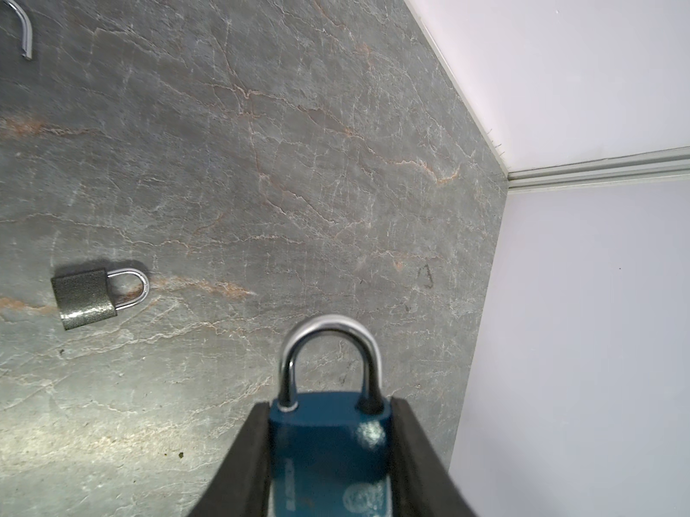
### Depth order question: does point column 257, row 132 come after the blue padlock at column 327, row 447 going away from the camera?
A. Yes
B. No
A.

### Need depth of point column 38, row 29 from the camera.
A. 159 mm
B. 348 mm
A.

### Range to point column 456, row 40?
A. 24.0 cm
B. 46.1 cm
B.

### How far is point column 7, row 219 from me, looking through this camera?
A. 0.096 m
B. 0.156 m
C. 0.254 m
B.

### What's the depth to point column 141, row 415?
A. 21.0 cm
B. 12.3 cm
A.

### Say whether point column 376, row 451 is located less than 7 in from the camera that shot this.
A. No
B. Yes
B.

